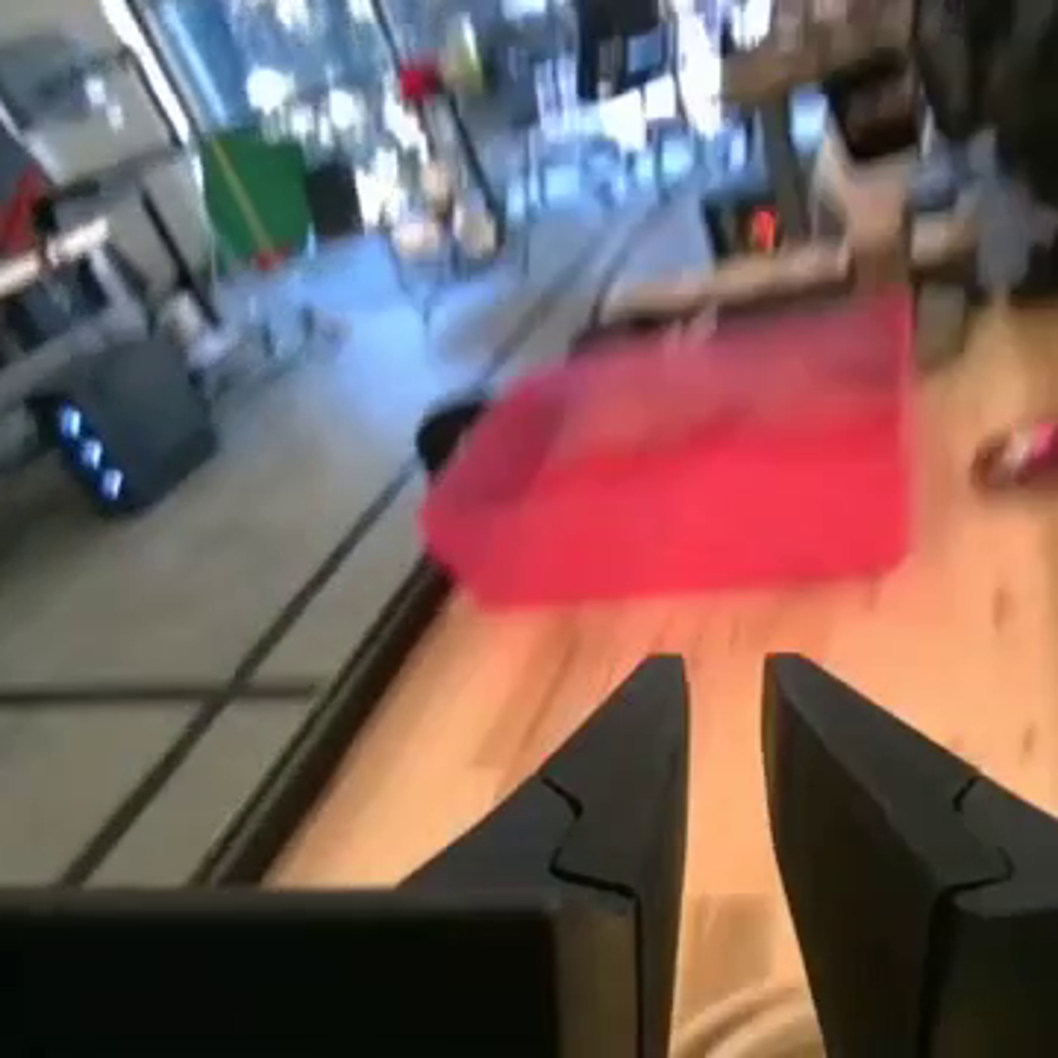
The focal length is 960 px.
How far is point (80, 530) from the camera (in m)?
3.384
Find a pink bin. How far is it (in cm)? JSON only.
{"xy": [730, 486], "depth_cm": 43.1}
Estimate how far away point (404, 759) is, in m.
0.450
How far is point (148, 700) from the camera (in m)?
2.276
